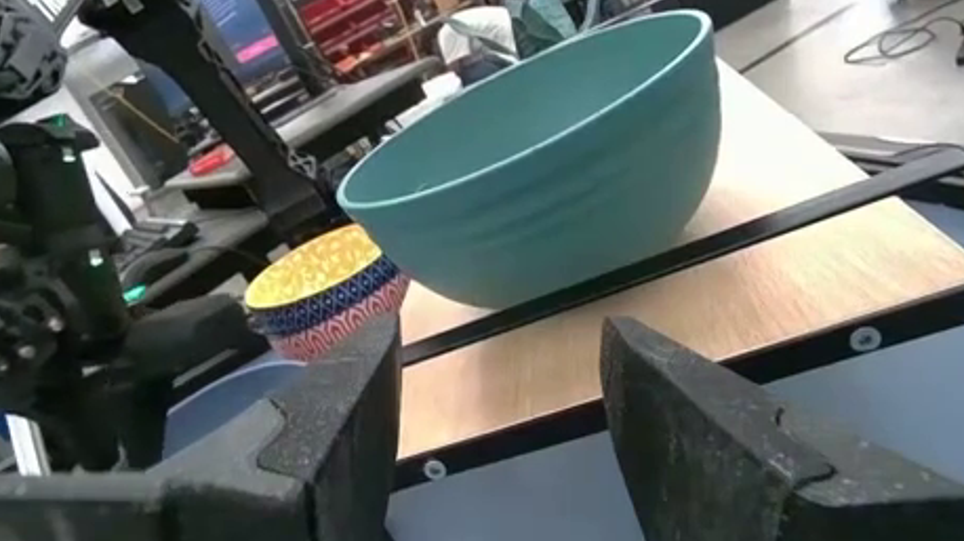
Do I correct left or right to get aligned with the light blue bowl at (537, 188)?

right

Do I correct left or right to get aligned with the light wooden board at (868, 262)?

right

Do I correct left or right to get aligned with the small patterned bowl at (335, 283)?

left

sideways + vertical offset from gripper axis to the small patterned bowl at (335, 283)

left: 8.6 cm, down: 14.6 cm

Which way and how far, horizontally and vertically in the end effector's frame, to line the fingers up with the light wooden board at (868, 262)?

right: 11.9 cm, down: 2.7 cm

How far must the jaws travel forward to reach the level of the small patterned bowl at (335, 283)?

roughly 33.0 cm

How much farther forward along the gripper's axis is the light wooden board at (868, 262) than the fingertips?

roughly 9.3 cm

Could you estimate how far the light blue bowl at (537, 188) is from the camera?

roughly 21.6 cm

